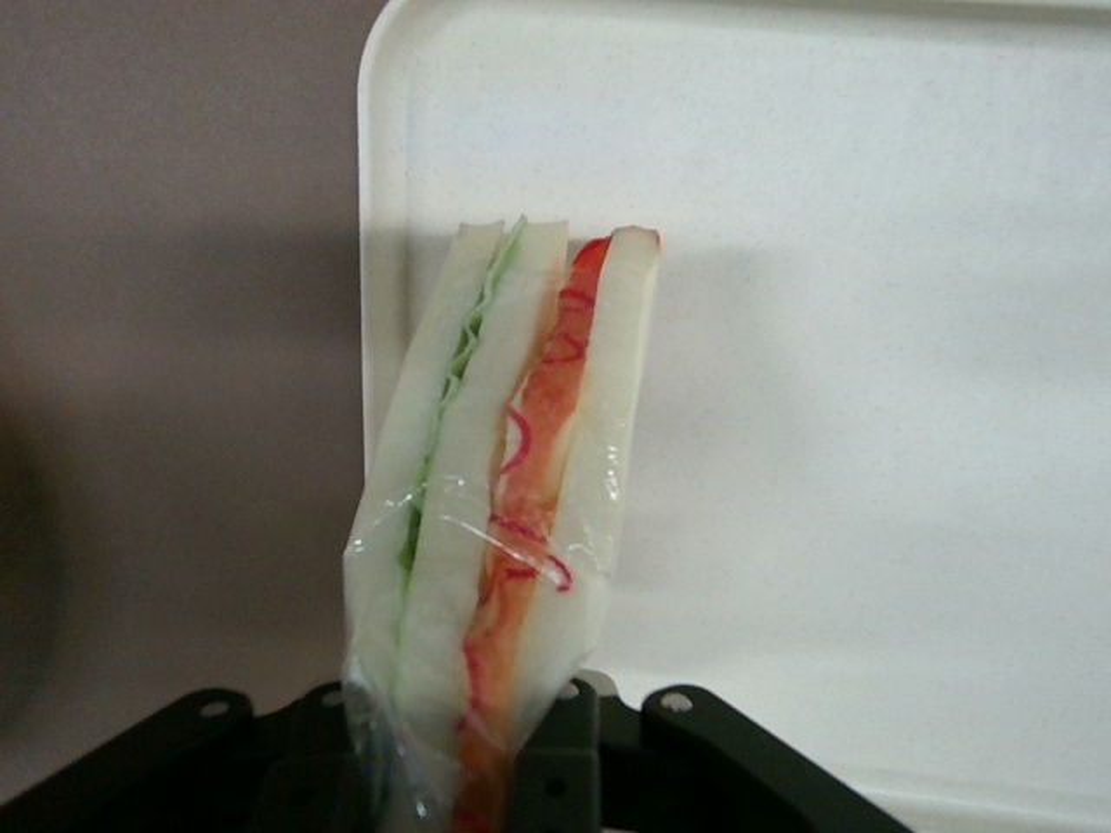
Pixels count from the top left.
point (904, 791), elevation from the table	0.000 m.
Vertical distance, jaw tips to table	0.075 m.
